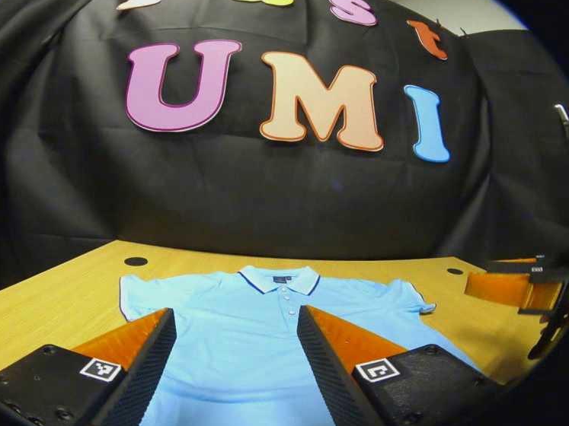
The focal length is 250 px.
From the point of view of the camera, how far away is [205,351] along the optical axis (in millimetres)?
228

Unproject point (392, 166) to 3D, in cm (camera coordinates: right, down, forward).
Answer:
(30.5, -14.0, 62.2)

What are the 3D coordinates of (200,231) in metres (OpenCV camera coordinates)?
(-0.209, 0.054, 0.585)

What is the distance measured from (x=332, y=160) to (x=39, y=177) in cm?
85.1

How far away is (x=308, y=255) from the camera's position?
0.636 metres

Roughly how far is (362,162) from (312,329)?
564 mm

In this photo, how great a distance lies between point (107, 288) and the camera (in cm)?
31.3

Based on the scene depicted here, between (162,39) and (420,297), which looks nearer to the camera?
(420,297)

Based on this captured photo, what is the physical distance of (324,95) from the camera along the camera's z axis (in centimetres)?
56.2

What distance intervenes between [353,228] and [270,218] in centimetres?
22.8

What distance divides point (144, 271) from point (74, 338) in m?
0.244

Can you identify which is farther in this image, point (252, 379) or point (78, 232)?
point (78, 232)

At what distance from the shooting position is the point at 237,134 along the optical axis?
1.805ft

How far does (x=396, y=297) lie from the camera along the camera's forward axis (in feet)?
1.264

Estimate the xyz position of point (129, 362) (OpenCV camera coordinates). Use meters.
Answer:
(-0.061, 0.074, 0.069)

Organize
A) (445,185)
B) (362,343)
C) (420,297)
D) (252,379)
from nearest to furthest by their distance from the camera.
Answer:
(362,343)
(252,379)
(420,297)
(445,185)

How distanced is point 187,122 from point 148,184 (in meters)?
0.203

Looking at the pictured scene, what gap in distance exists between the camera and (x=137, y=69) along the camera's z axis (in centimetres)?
46.7

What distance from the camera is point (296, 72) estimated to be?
542 mm

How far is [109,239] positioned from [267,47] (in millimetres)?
754

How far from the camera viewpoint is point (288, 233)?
2.017 ft

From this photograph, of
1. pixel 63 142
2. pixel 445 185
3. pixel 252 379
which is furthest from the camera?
pixel 445 185

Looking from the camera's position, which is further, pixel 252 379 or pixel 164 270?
pixel 164 270
